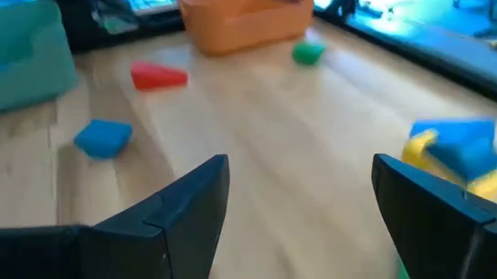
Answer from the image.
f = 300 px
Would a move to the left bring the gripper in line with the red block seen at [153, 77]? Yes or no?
Yes

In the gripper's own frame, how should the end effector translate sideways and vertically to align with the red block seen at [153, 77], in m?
Move 0.155 meters left and 0.025 meters down.

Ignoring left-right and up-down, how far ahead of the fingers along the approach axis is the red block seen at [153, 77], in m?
0.246 meters.

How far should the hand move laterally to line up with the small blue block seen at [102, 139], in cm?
Estimate: 16.1 centimeters left.

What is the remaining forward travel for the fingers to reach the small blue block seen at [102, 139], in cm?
Roughly 13.6 centimeters ahead of the tips.

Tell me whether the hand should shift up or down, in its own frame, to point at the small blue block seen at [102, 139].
Move down.

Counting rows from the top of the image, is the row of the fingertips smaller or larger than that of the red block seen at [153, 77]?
The row number is larger for the fingertips.

